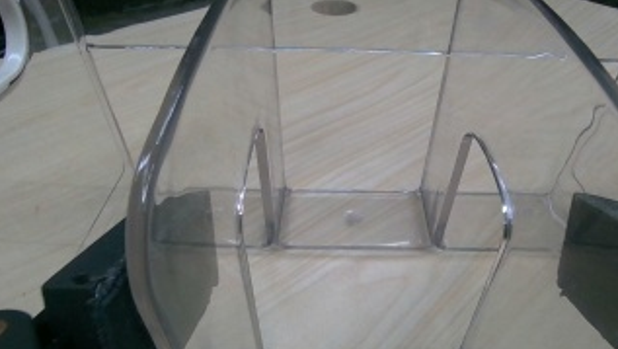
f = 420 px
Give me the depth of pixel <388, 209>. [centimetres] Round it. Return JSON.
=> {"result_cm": 23}
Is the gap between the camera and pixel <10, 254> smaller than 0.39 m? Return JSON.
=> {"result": true}
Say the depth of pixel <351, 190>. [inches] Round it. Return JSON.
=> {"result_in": 10}
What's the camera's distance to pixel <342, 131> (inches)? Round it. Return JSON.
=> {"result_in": 11}
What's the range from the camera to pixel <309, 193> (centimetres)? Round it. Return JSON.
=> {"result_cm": 24}
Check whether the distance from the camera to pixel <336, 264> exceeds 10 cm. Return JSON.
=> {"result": true}
